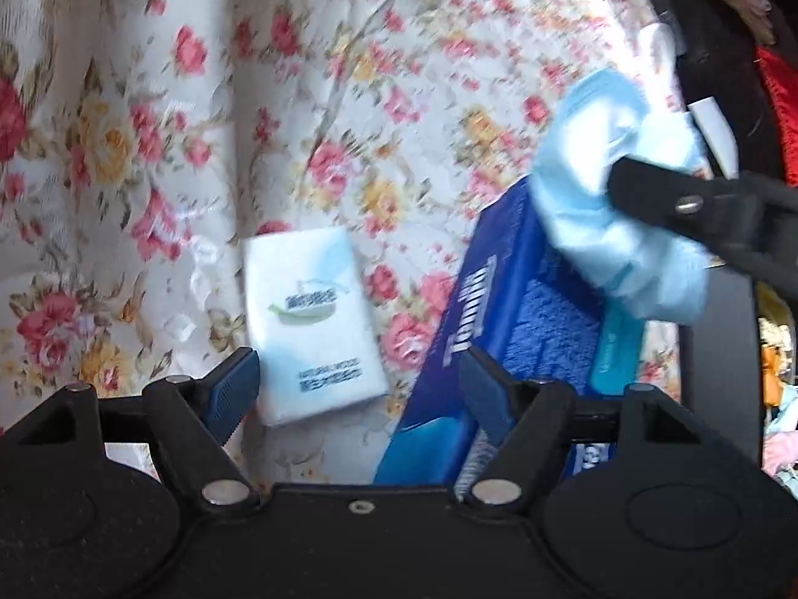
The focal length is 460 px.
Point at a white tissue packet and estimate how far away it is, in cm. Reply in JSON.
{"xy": [309, 325], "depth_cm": 17.1}
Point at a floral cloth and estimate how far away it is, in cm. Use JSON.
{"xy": [135, 60], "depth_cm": 13.4}
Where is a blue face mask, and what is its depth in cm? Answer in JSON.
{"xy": [606, 119], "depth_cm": 14.0}
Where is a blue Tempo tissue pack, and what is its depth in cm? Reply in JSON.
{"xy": [521, 302], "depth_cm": 17.0}
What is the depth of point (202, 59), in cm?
14.1
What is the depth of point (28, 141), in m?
0.105
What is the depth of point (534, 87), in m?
0.298
